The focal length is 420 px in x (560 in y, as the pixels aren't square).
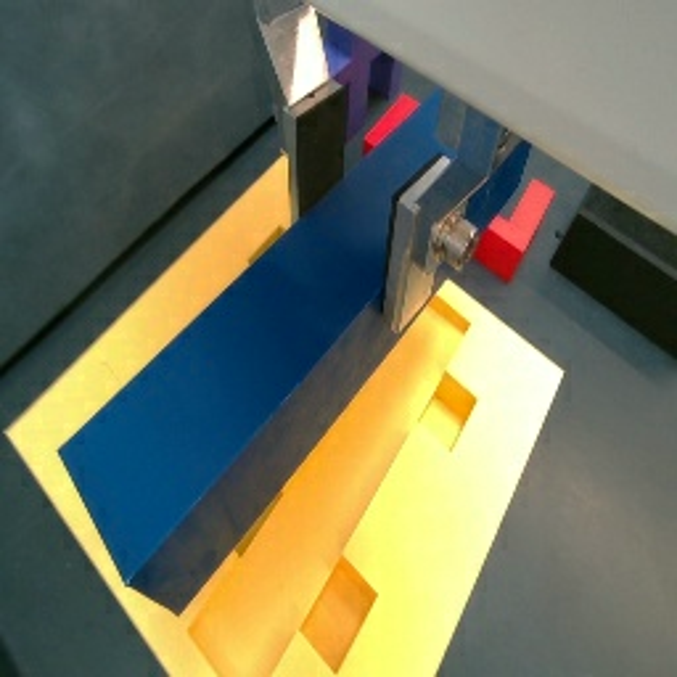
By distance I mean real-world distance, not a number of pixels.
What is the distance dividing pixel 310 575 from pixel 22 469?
0.20 m

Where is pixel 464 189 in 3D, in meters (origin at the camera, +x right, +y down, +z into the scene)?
(0.035, -0.030, 0.108)

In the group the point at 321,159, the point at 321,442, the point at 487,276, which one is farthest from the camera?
the point at 487,276

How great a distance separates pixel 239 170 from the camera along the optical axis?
387 mm

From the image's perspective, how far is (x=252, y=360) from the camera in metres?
0.12

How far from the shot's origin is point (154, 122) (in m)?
0.34

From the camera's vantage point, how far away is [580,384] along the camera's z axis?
1.022ft

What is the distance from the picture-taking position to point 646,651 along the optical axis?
242 millimetres

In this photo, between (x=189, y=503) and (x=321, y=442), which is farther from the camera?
(x=321, y=442)

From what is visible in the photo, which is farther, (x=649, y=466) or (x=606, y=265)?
(x=606, y=265)

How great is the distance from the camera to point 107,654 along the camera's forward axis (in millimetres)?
230

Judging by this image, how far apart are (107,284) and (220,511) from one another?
0.27 metres

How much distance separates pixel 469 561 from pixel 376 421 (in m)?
0.07

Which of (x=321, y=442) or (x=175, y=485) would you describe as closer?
(x=175, y=485)

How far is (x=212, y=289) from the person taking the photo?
0.27m

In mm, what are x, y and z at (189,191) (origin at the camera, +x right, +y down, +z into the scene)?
(-128, -102, 373)

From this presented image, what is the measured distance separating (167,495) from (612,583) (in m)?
0.28

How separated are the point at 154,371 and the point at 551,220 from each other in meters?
0.38

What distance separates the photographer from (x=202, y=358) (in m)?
0.12

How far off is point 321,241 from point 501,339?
16.6 centimetres

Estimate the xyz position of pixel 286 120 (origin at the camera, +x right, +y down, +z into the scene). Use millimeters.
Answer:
(-14, -52, 130)

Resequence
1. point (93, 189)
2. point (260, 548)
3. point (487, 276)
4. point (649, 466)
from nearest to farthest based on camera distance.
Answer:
point (260, 548), point (649, 466), point (93, 189), point (487, 276)

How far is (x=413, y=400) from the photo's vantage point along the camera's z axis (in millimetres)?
252
